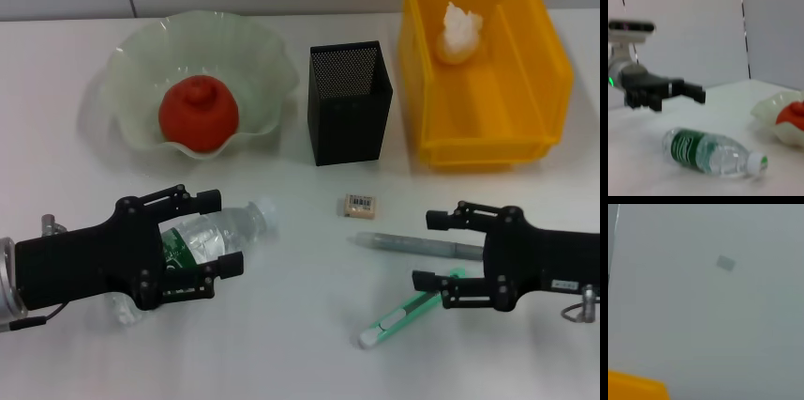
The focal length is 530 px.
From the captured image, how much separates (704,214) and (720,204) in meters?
0.032

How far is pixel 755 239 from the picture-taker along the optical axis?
0.920m

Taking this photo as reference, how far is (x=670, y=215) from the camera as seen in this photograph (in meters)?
0.920

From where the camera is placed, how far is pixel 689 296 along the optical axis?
923 mm

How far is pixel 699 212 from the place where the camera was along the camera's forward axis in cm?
91.9

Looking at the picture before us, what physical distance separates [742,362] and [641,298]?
0.692ft

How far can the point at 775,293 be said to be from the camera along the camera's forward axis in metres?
0.923

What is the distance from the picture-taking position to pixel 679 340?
0.926 meters

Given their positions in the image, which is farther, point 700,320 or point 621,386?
point 700,320

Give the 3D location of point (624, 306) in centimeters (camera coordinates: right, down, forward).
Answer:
(-14.4, 0.8, 92.4)

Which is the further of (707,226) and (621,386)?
(707,226)

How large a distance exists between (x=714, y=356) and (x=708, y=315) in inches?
2.87

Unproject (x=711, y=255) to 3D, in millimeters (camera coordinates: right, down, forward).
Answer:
(10, -81, 921)

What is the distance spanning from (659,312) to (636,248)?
0.390ft

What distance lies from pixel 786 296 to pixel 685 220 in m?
0.219

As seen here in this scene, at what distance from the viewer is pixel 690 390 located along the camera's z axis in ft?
3.052

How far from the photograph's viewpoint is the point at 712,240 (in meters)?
0.920

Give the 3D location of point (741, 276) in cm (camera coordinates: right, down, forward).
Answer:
(6.1, -4.4, 92.2)

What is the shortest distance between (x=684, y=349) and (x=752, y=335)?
121 millimetres

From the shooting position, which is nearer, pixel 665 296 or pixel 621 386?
pixel 621 386

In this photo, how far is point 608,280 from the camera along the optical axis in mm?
921
